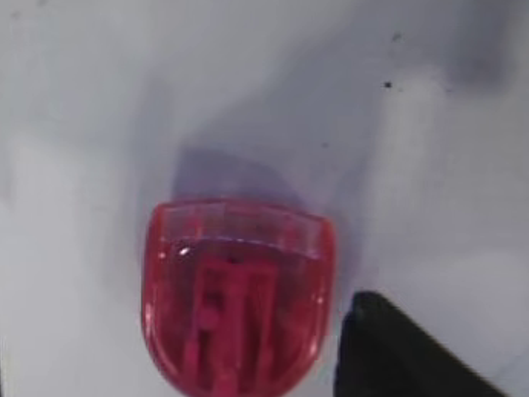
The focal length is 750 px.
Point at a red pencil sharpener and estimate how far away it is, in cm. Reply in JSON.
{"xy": [236, 272], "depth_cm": 14.3}
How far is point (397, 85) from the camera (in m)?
0.15
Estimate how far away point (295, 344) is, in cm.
14.5
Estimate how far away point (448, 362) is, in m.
0.09
